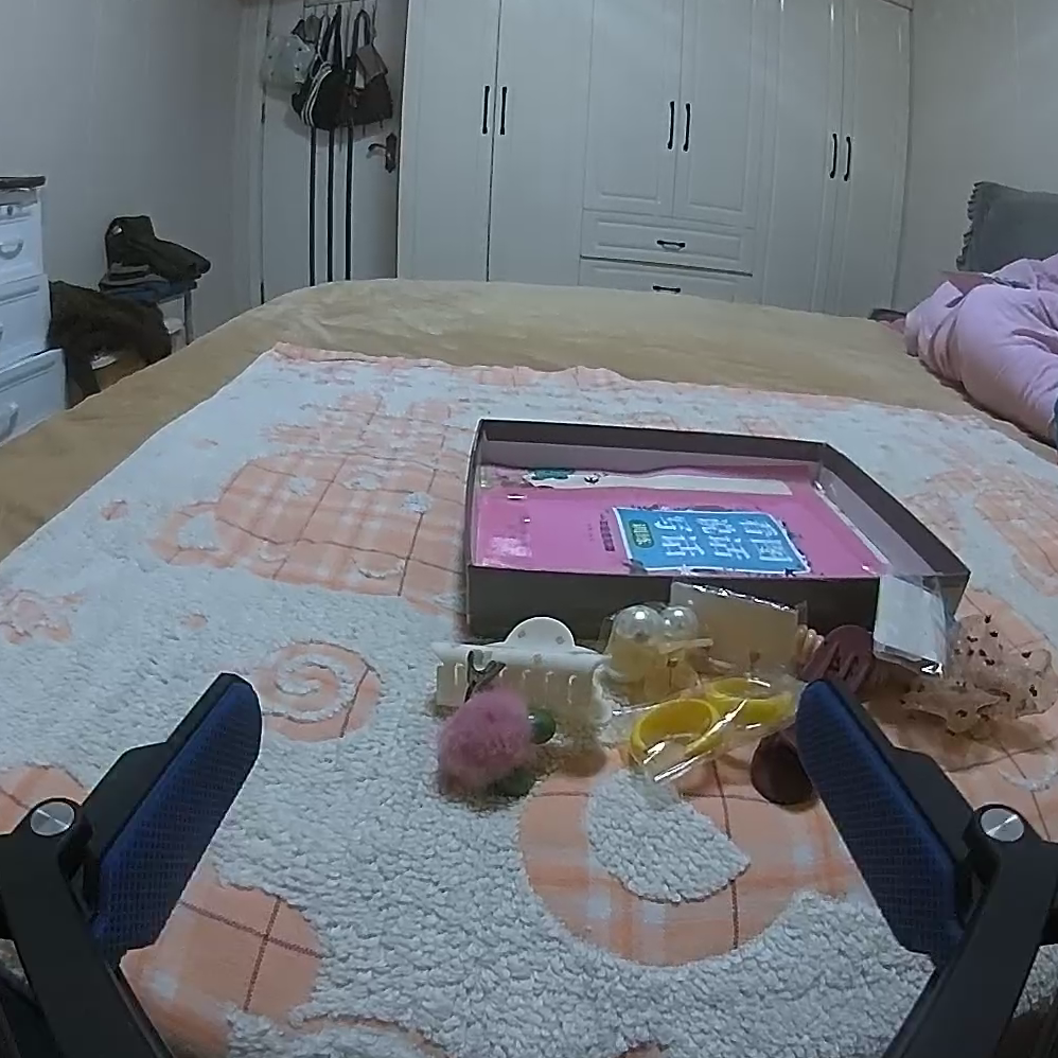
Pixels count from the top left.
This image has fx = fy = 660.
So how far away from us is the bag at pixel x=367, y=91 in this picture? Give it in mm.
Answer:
About 2742 mm
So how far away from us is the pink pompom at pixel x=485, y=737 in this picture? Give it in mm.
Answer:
About 221 mm
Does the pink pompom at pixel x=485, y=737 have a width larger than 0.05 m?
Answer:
No
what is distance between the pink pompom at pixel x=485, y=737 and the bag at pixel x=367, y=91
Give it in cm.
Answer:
About 341 cm
